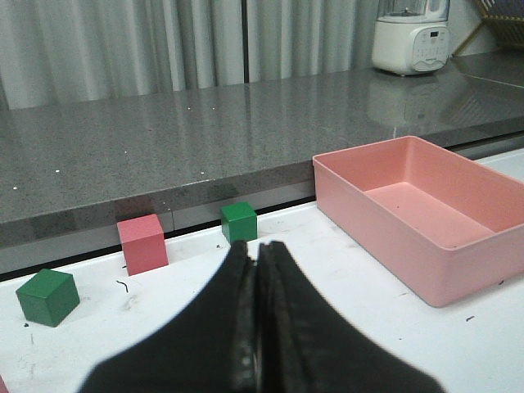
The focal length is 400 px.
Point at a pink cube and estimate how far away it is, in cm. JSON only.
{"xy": [141, 233], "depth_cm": 59.0}
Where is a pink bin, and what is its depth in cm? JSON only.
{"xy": [437, 216], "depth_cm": 72.1}
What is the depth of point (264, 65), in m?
1.308
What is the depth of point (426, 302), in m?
0.530
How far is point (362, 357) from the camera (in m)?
0.064
